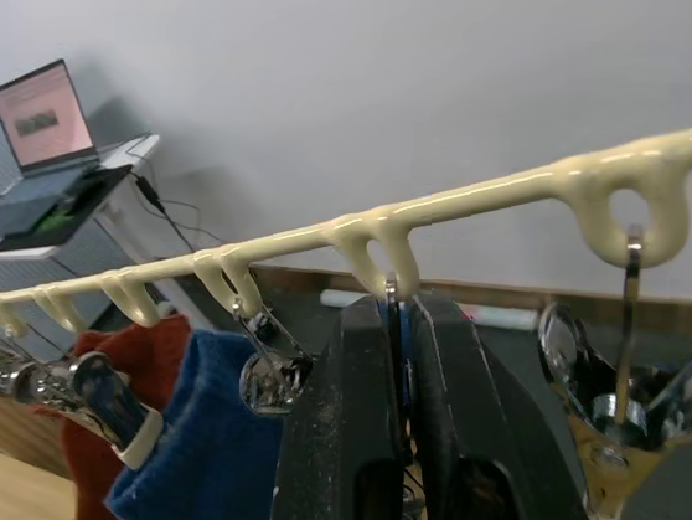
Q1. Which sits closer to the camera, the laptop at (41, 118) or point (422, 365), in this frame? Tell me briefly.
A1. Between the laptop at (41, 118) and point (422, 365), the lens is nearest to point (422, 365).

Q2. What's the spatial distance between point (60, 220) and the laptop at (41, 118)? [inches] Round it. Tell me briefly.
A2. The 3D distance between point (60, 220) and the laptop at (41, 118) comes to 13 inches.

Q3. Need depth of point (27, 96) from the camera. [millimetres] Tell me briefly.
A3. Point (27, 96) lies at roughly 1096 millimetres from the camera.

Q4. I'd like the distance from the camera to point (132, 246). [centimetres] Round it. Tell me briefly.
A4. Point (132, 246) sits 104 centimetres from the camera.

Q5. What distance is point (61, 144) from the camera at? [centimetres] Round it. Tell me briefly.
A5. Point (61, 144) is at a depth of 109 centimetres.

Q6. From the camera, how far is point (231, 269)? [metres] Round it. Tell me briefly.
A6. Point (231, 269) has a depth from the camera of 0.11 metres.

